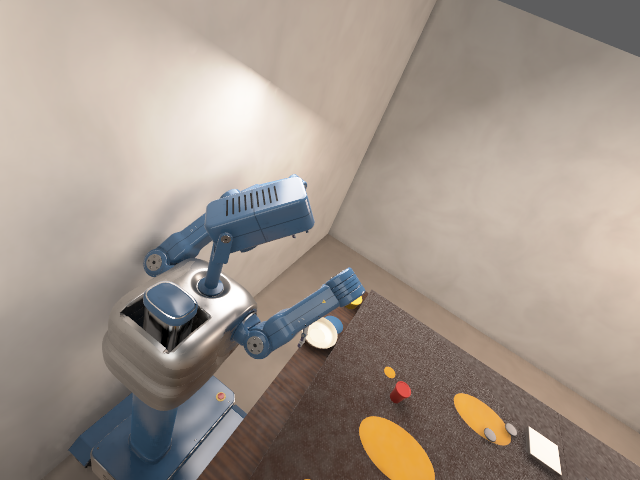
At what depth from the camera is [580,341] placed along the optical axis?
9.208 feet

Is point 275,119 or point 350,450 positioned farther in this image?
point 275,119

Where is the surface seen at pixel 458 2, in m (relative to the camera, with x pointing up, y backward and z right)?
(1.683, -2.280, 0.982)

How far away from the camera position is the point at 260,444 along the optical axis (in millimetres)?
1106

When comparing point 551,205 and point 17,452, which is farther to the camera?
point 551,205

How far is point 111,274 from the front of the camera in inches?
41.72

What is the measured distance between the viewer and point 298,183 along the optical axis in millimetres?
875

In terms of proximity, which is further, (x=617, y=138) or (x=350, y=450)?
(x=617, y=138)

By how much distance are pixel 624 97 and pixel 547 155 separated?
0.510 meters

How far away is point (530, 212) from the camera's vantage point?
2.592 meters

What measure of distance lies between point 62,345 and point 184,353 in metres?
0.534

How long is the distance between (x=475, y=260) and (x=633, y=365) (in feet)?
4.899

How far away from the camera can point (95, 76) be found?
68.9cm

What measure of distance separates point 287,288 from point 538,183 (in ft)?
7.080

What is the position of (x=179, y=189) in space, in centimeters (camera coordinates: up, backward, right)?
(17.5, -111.2, -48.6)

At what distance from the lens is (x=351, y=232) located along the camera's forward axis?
3.450m

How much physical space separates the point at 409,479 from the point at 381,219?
2351 mm

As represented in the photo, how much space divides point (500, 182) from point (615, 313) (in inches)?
55.29

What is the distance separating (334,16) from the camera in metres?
1.333

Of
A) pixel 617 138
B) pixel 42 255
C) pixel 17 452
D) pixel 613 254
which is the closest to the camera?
pixel 42 255

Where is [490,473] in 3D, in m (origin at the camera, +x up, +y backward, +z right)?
(-0.925, -1.275, 0.676)

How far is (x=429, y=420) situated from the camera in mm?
1361

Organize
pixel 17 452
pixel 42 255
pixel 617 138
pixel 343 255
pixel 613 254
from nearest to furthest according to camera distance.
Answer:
1. pixel 42 255
2. pixel 17 452
3. pixel 617 138
4. pixel 613 254
5. pixel 343 255
